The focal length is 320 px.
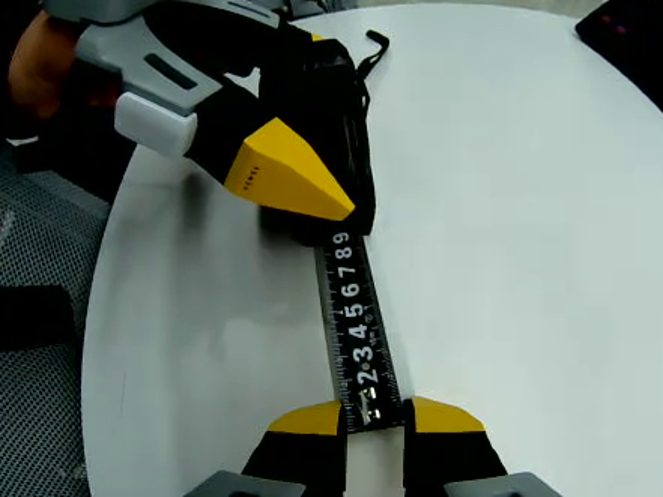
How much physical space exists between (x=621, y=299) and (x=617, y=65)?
1.093 ft

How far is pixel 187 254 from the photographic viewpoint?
0.622 feet

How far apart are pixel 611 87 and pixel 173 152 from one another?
38.3 centimetres

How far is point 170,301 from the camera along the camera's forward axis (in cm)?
17.4

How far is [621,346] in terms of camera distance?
4.23 inches

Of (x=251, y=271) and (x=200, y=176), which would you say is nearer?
(x=251, y=271)

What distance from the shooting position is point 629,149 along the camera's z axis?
16.3cm

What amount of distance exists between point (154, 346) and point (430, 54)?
31.7cm

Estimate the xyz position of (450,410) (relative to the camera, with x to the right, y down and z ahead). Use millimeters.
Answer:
(36, 52, 86)

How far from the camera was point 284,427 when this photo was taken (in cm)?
8.2

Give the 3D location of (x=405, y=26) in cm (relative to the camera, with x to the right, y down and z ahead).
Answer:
(7.5, -25.4, 29.1)

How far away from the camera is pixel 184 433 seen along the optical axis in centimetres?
13.2

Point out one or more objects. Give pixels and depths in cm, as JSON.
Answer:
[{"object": "case", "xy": [320, 147], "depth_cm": 12.9}, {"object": "blade", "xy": [351, 332], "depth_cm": 13.1}]

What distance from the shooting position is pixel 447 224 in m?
0.160

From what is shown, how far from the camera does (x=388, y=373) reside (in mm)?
113

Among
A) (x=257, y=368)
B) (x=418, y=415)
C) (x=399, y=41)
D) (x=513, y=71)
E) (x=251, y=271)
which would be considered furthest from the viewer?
(x=399, y=41)

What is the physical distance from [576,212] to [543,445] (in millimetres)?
134

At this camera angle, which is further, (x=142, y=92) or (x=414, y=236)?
(x=414, y=236)
